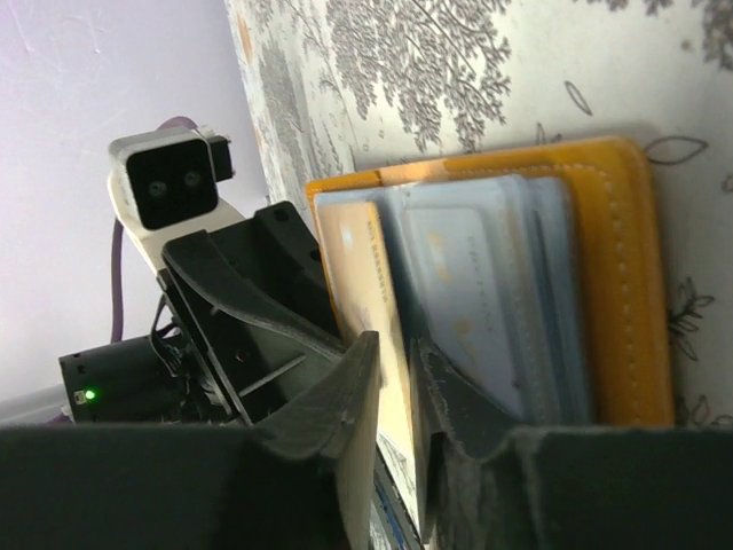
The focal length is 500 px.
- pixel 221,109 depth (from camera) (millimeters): 642
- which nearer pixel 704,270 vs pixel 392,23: pixel 704,270
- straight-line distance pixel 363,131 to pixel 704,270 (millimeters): 139
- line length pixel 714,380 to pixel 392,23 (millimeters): 111
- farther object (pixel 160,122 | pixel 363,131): pixel 160,122
